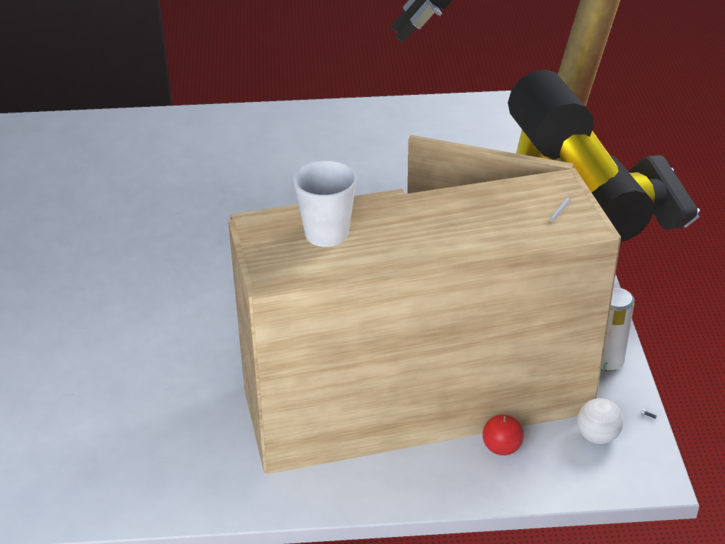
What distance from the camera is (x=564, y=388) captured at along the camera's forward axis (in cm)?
184.0

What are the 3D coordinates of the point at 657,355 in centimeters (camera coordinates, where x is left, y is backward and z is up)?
(-78.9, -333.9, -22.5)

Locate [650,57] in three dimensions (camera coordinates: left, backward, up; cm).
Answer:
(-105.7, -458.2, 79.0)

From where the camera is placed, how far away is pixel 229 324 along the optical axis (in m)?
2.056

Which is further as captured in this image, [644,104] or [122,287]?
[644,104]

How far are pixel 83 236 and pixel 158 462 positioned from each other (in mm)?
582

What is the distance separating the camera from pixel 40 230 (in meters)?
2.260

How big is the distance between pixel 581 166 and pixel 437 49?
283.5 centimetres

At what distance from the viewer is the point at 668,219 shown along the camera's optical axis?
2016 mm

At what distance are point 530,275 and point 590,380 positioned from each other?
0.821 feet

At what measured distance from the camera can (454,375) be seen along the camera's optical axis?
176.7cm

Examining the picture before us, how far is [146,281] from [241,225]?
0.484 m

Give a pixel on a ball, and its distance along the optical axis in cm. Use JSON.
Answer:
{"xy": [600, 421], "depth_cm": 179.8}

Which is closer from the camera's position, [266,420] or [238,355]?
[266,420]

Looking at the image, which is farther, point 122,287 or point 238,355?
point 122,287

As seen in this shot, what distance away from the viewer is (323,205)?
161.7 centimetres

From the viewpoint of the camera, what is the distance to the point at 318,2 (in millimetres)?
4943

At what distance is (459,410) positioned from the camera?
5.954 ft
